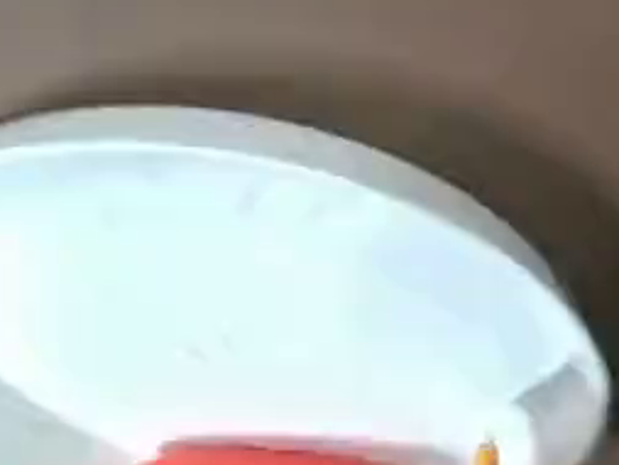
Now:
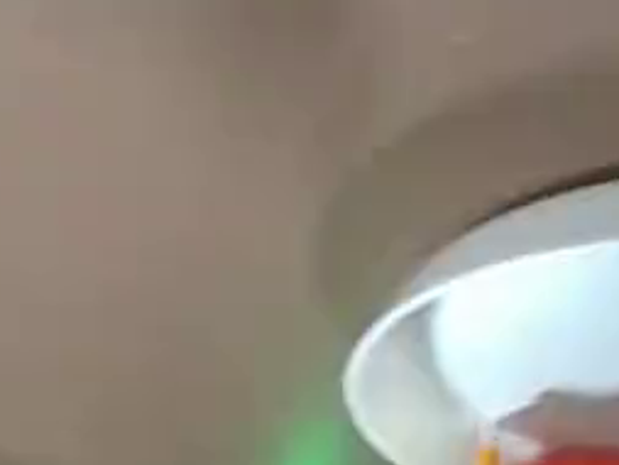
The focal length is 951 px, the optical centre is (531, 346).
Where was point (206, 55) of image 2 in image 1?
out of view
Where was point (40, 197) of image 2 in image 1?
out of view
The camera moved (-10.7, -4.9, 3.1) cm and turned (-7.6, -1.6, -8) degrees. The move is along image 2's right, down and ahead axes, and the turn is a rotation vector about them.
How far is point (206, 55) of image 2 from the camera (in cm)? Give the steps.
Match in image 1: out of view, so can't triangulate
Depth ~ 14.7 cm
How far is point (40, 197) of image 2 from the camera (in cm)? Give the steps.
Match in image 1: out of view, so can't triangulate
Depth ~ 19.0 cm
